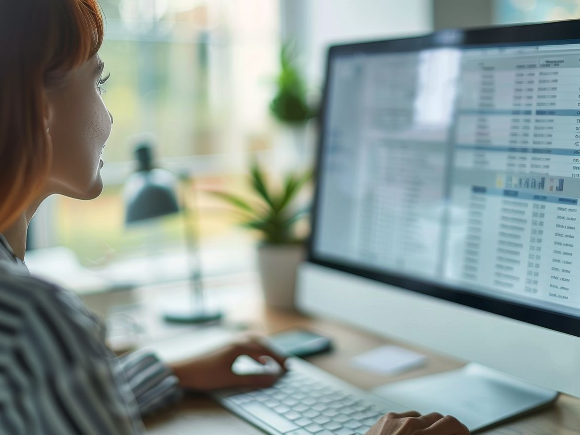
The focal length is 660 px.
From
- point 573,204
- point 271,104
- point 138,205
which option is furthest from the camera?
point 271,104

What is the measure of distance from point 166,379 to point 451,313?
1.39ft

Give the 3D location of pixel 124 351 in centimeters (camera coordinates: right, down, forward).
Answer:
(-30, 24, 117)

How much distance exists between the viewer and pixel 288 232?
1562 mm

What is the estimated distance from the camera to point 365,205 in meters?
1.09

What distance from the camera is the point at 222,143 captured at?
7.93 feet

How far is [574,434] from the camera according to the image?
83 cm

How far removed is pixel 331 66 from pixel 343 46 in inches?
1.6

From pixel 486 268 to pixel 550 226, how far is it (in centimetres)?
11

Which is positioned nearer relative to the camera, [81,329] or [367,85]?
[81,329]

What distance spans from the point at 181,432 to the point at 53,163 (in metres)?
0.39

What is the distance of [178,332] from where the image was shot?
1.39 meters

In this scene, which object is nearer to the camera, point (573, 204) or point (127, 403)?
point (127, 403)

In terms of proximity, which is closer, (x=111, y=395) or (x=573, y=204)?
(x=111, y=395)

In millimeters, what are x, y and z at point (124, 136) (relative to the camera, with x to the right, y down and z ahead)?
(-651, -318, 2567)

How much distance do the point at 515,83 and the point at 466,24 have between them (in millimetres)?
1169

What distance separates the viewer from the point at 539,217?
2.69ft

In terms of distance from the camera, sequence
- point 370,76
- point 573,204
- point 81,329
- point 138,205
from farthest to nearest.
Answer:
point 138,205 → point 370,76 → point 573,204 → point 81,329

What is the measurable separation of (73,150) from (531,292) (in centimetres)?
58

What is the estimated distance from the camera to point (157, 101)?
2257mm

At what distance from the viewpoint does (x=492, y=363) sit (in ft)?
2.87

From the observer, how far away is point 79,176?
29.8 inches

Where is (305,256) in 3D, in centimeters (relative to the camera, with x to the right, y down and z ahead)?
(3, 7, 122)
